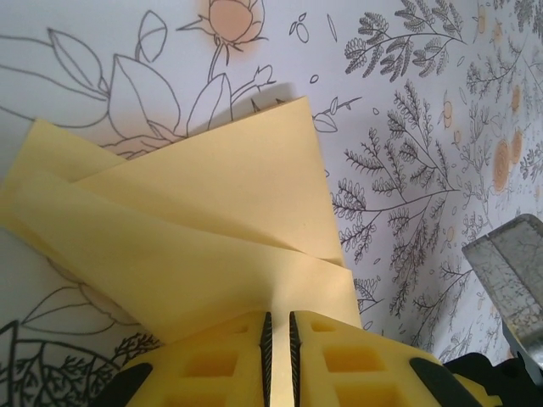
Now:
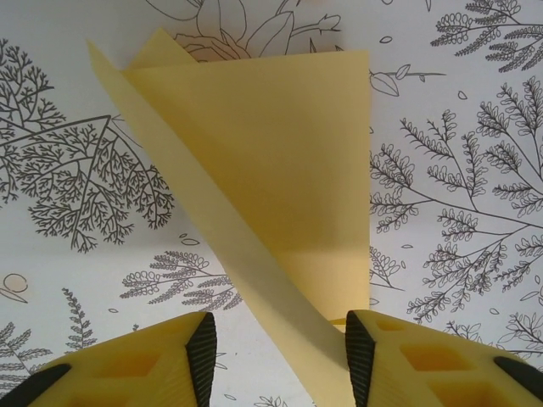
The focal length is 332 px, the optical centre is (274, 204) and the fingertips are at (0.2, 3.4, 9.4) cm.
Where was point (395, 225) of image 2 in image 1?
[365, 249]
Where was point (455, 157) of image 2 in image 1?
[384, 166]
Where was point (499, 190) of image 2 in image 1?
[413, 178]
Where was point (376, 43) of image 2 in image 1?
[308, 85]
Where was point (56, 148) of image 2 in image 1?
out of view
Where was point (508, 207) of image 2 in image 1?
[420, 188]
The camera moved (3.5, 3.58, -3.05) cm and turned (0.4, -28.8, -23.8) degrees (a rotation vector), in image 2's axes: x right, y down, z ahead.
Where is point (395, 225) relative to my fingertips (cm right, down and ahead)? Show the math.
Same point in image 1: (365, 249)
Lens distortion: small
Without the rotation = (365, 249) rotated by (-0.4, 28.8, 23.8) degrees = (549, 351)
Disparity in x = 549 - 395 = 154 px
Pixels from centre = 549 - 274 = 275 px
Depth = (focal length * move right - pixels from centre * move ahead) / disparity = (332 * 3.5 - 275 * (-3.05)) / 154 = (1162 - (-838.75)) / 154 = 2000.75 / 154 = 13.0 cm
Right of the camera = (x - centre x) * depth / focal length = (395 - 274) * 13.0 / 332 = 4.7 cm
Down from the camera = (y - centre y) * depth / focal length = (225 - 204) * 13.0 / 332 = 0.8 cm
From the fingertips = (right, down, depth) - fingertips = (4.7, 0.8, 13.0) - (0.2, 3.4, 9.4) = (4.5, -2.6, 3.6) cm
Would closing now pinch that exact spot? no
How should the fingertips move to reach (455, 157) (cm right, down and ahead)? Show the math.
Same point in image 1: (384, 166)
Lens distortion: small
Without the rotation = (384, 166) rotated by (-0.4, 28.8, 23.8) degrees = (635, 265)
Disparity in x = 635 - 455 = 180 px
Pixels from centre = 635 - 274 = 361 px
Depth = (focal length * move right - pixels from centre * move ahead) / disparity = (332 * 3.5 - 361 * (-3.05)) / 180 = (1162 - (-1101.05)) / 180 = 2263.05 / 180 = 12.6 cm
Right of the camera = (x - centre x) * depth / focal length = (455 - 274) * 12.6 / 332 = 6.9 cm
Down from the camera = (y - centre y) * depth / focal length = (157 - 204) * 12.6 / 332 = -1.8 cm
From the fingertips = (right, down, depth) - fingertips = (6.9, -1.8, 12.6) - (0.2, 3.4, 9.4) = (6.7, -5.2, 3.2) cm
Would closing now pinch that exact spot? no
